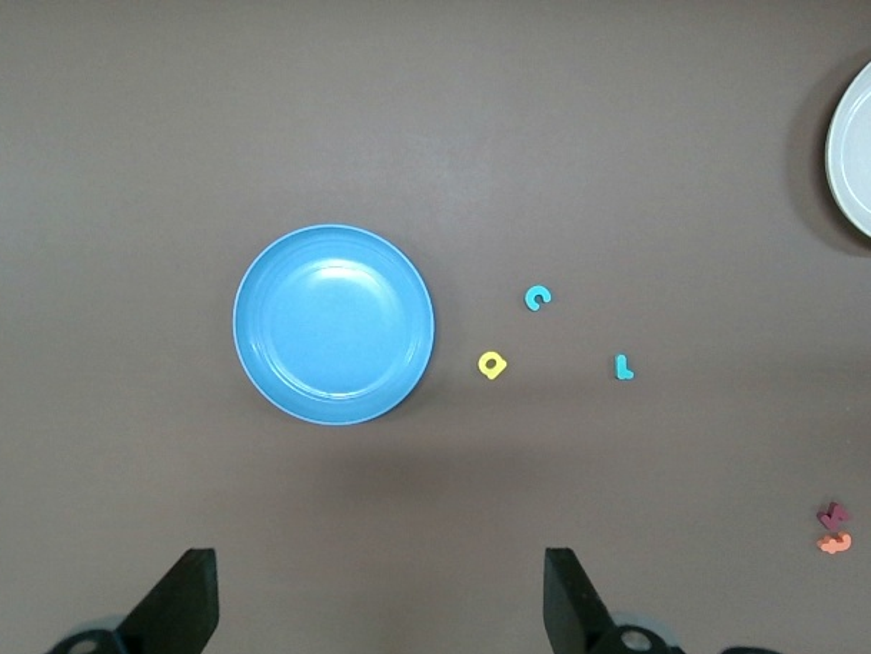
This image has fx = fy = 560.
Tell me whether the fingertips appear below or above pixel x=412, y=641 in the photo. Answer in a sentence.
The fingertips appear above pixel x=412, y=641 in the photo.
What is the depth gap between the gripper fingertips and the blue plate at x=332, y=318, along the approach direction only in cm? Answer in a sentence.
Measured along the approach axis, the fingertips are short of the blue plate by 40.1 centimeters.
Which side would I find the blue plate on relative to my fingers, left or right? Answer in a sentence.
From the hand's current position, the blue plate is to the left.
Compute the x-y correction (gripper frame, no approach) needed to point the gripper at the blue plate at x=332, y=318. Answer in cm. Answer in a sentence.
The sideways and vertical offset from the gripper's axis to the blue plate at x=332, y=318 is 7.6 centimeters to the left and 5.9 centimeters up.
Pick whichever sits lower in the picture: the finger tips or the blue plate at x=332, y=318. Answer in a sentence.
The finger tips are lower in the picture.
